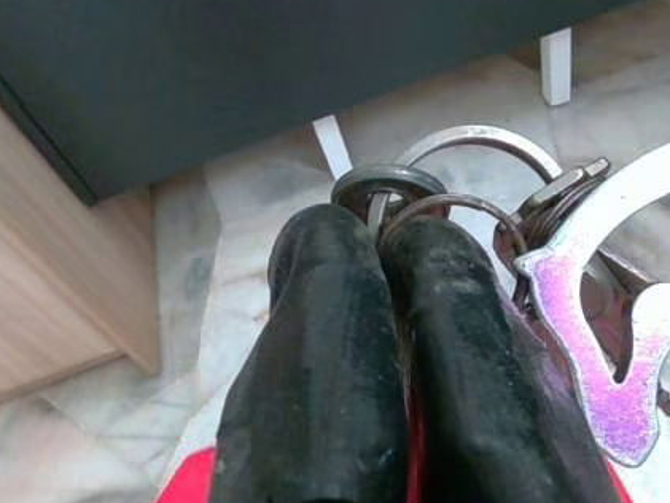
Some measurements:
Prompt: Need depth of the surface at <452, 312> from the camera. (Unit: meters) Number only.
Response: 0.066

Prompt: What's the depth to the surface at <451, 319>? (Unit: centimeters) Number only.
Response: 6.6

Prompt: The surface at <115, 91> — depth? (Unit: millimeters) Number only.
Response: 821

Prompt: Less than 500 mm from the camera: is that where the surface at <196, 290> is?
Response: no

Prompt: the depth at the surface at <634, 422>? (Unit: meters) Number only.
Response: 0.084

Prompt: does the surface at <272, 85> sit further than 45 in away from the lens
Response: no

